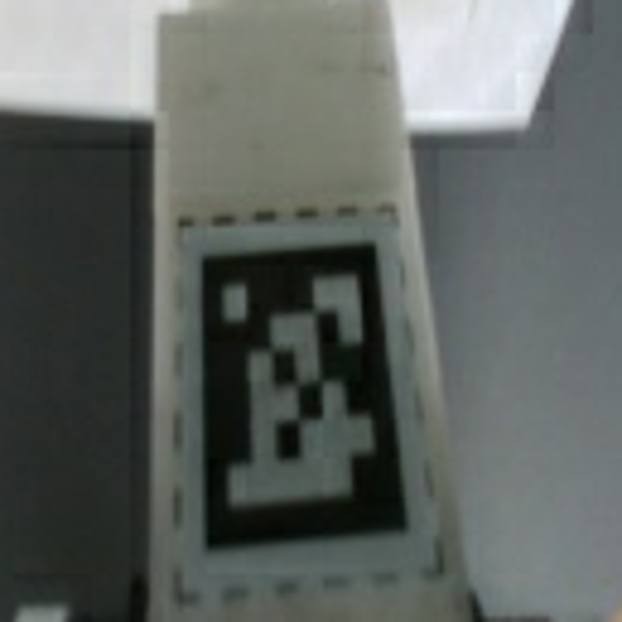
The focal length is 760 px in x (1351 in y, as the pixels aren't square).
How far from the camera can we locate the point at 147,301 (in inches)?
9.97

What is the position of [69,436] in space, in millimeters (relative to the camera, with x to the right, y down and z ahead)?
(-94, 28, 294)

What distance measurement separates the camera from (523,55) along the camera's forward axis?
169 mm

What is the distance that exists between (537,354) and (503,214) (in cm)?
5.4

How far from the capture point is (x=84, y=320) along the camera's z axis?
257 mm

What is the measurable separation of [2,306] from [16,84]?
100 mm

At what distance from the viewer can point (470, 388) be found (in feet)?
0.968

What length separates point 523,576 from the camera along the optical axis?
0.387 meters

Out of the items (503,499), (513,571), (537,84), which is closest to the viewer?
(537,84)

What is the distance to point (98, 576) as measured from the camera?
1.185 feet

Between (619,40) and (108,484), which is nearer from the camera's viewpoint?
(619,40)

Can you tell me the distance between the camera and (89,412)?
11.30 inches

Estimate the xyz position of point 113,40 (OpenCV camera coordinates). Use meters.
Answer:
(-0.042, -0.032, 0.158)

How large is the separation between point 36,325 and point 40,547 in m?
0.107

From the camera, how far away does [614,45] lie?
21.2 cm

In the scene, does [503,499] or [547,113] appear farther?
[503,499]

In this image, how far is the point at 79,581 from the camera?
1.188 feet

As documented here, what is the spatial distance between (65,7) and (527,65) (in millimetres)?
100

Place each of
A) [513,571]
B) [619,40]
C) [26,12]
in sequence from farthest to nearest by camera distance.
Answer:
[513,571] > [619,40] > [26,12]

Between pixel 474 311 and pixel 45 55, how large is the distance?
6.35 inches

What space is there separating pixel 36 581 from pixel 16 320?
13.1 cm

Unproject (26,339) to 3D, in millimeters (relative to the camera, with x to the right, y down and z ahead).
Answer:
(-99, 6, 261)

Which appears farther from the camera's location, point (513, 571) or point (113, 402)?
point (513, 571)
